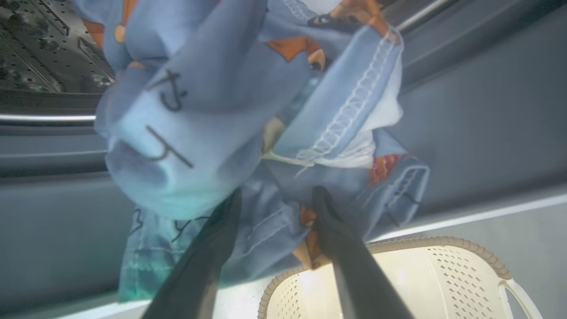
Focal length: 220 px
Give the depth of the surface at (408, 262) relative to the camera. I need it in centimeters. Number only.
34.4

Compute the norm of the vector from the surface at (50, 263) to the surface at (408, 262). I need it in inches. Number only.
16.5

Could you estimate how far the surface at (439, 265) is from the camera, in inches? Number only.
12.3

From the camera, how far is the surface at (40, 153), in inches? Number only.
3.7

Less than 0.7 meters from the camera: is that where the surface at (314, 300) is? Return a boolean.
true

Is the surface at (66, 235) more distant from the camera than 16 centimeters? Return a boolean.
false

